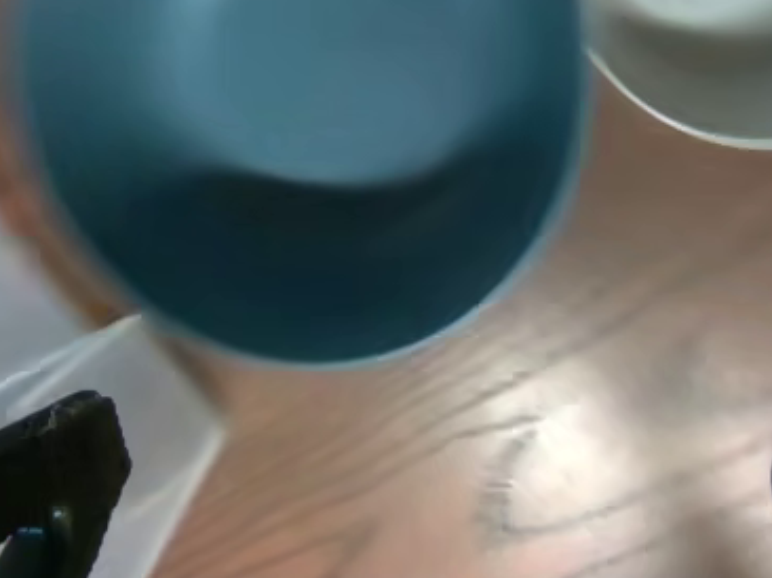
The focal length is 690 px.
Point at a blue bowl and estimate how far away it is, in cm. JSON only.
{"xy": [302, 104], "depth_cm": 25.2}
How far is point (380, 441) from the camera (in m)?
0.28
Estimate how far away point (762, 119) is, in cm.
20.1
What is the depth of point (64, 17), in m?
0.20
